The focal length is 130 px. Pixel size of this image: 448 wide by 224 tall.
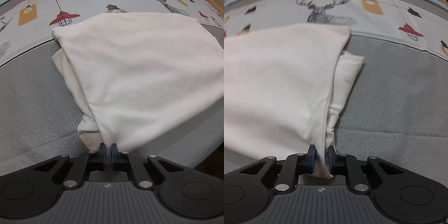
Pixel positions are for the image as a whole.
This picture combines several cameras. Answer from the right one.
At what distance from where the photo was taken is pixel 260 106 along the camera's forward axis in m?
0.153

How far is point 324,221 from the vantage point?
0.119 ft

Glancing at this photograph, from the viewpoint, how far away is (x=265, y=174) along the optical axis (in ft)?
0.204

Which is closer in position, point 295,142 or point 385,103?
point 295,142

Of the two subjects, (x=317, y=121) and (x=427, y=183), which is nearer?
(x=427, y=183)

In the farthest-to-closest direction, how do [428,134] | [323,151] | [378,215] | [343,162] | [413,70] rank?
[413,70]
[428,134]
[323,151]
[343,162]
[378,215]

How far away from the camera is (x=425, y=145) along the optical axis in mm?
180

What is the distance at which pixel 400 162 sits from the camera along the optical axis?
0.173 meters

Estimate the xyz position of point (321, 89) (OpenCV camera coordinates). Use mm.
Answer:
(-18, -29, 170)

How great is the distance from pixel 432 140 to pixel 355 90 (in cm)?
15.9

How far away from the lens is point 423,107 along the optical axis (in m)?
0.201

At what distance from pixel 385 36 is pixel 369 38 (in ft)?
0.137

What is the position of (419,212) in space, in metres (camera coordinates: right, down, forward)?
(0.036, 0.040, 0.035)

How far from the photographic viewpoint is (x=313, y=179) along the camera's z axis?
14.6 centimetres

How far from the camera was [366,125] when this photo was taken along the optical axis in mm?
190

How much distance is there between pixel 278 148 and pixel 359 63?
6.74 inches

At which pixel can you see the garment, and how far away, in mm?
[266, 82], 191 mm

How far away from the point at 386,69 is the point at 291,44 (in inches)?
7.25
